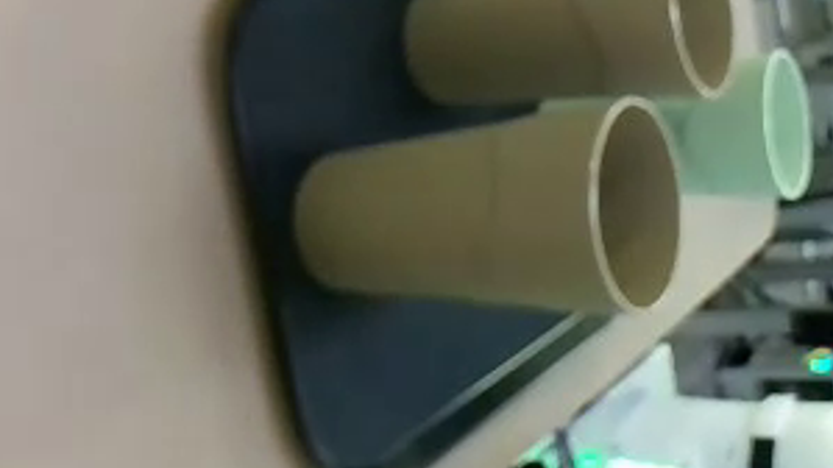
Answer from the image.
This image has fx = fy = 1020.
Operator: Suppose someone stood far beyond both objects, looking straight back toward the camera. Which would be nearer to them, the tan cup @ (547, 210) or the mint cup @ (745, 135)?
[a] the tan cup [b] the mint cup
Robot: [b]
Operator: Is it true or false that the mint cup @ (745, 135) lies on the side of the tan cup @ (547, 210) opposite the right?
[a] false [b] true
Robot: [a]
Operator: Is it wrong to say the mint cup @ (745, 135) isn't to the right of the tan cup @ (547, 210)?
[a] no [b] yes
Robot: [b]
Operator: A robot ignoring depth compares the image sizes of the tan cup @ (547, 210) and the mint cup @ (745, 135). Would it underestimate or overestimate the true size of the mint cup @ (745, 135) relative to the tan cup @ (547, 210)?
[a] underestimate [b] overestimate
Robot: [a]
